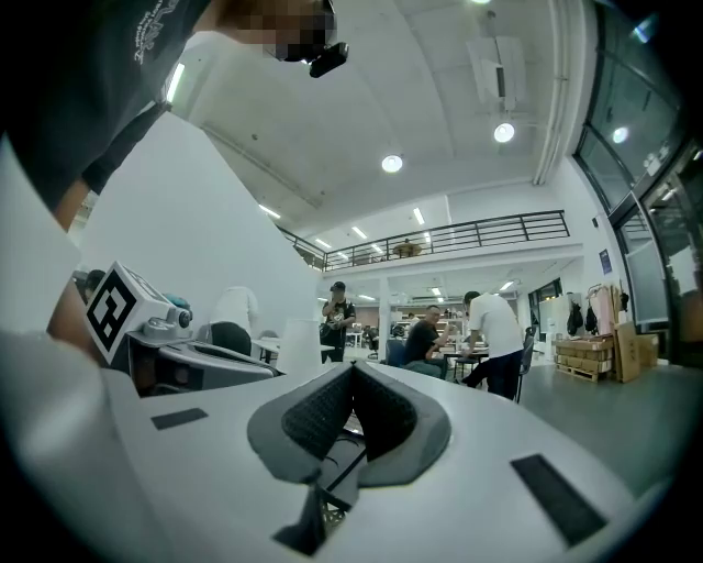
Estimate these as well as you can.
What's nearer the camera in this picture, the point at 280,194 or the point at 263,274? point at 263,274
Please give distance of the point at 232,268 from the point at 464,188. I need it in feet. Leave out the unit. 19.0
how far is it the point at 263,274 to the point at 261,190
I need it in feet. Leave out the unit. 17.5
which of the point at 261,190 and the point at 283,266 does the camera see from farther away point at 261,190
